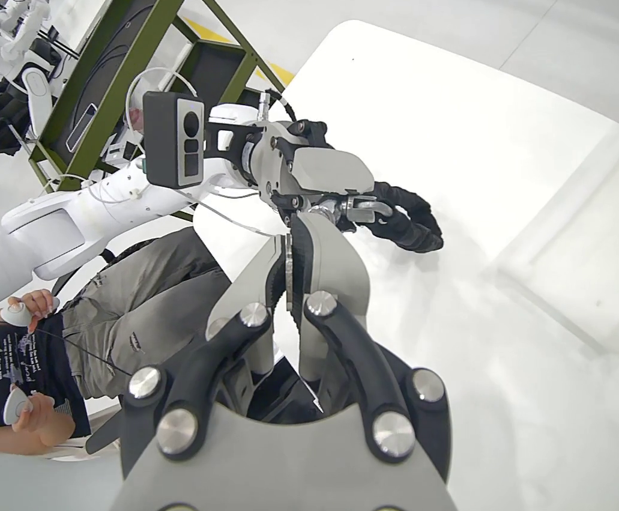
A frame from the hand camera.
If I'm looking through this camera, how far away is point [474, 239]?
427 mm
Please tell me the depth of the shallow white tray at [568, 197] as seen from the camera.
350 mm
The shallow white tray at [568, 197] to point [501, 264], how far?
116 mm
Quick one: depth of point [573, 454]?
342 mm
